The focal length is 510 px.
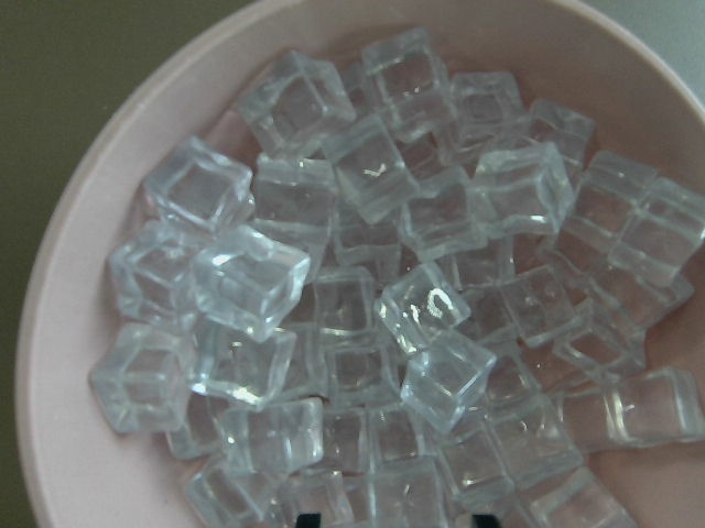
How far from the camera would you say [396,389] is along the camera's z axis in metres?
0.175

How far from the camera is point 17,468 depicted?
0.636ft

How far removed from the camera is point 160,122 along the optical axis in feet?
0.400

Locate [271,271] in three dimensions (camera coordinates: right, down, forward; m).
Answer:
(-0.024, 0.003, 0.149)

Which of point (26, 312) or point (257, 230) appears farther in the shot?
point (257, 230)

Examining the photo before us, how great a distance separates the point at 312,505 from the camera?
0.172 m

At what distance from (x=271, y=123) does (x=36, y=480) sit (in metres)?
0.107

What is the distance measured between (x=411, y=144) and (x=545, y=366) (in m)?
0.094

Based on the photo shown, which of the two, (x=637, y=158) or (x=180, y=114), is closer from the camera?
(x=180, y=114)

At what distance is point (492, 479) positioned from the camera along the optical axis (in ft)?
0.576

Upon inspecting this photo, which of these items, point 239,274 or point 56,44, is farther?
point 56,44

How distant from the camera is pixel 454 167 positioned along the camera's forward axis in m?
0.167

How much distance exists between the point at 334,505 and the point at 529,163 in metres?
0.129

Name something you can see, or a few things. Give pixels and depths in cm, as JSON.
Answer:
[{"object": "ice", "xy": [364, 319], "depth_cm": 17.7}]

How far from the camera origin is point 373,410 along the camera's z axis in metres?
0.175

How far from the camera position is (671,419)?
0.168m

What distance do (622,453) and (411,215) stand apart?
11.3 centimetres

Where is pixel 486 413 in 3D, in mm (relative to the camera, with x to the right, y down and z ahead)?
(47, 54, 181)
